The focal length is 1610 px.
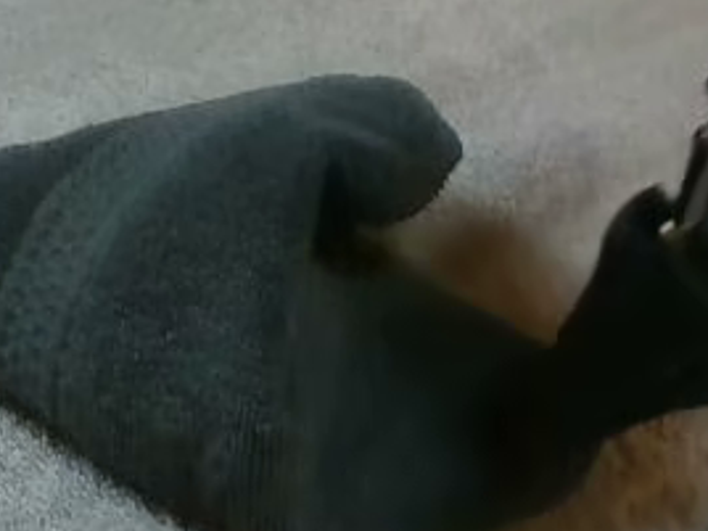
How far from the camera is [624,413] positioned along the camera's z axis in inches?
15.34

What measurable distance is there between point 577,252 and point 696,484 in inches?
3.42

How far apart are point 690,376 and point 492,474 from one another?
0.06 metres

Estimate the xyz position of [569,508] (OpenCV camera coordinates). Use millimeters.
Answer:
(57, 65, 428)

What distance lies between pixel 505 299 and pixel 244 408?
4.67 inches

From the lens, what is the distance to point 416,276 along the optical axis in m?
0.47

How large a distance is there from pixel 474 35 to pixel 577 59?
0.04 metres

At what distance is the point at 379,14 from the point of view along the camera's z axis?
550 mm

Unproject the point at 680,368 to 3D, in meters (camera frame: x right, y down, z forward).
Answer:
(0.074, 0.024, 0.370)

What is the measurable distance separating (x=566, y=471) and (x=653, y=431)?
0.05 meters

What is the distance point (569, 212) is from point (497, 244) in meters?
0.03

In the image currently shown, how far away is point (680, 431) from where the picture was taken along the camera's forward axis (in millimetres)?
458

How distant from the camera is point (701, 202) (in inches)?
14.12

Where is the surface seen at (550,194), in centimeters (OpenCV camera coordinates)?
(6.1, -2.2, 51.3)

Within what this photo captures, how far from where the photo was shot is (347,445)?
39.8cm

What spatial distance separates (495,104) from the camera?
21.05 inches

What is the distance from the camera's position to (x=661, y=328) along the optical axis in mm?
367

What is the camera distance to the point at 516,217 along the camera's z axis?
50.1cm
